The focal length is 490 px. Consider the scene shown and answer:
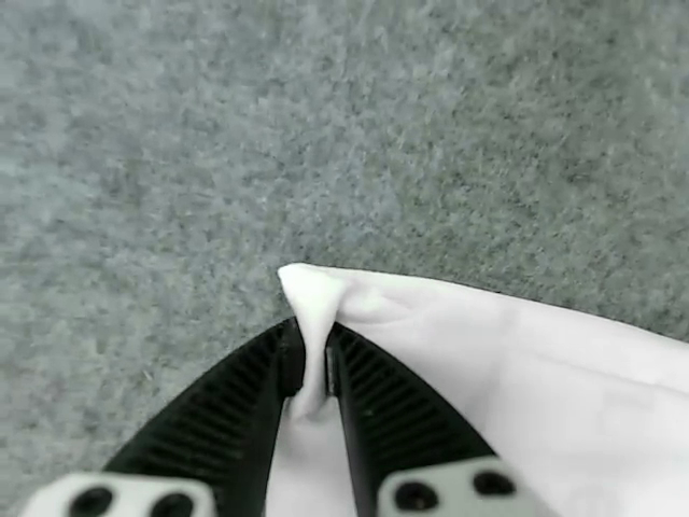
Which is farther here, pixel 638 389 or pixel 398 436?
pixel 638 389

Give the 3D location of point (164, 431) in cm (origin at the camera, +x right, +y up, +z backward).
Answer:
(-2.9, -3.1, -8.6)

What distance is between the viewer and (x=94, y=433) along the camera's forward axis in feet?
0.500

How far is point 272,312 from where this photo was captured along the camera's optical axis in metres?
0.154

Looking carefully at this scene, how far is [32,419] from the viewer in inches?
5.92

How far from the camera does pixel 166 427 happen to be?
0.087m

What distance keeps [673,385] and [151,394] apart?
0.154 metres

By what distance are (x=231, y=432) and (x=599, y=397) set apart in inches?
4.24

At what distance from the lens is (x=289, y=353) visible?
0.115m

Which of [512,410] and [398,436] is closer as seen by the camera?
[398,436]

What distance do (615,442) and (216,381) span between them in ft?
0.376

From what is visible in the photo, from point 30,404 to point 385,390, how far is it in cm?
11.6

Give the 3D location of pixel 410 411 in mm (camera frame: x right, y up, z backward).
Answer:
(15, -30, -91)

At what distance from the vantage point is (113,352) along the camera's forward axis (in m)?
0.149

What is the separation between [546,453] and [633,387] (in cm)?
3.1

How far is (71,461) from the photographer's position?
0.502 feet

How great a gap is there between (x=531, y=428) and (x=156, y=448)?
0.104 metres

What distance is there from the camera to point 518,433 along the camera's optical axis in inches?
5.46

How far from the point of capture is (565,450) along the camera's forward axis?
5.49 inches

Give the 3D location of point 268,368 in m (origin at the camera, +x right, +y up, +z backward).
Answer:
(-0.013, -0.026, -0.107)
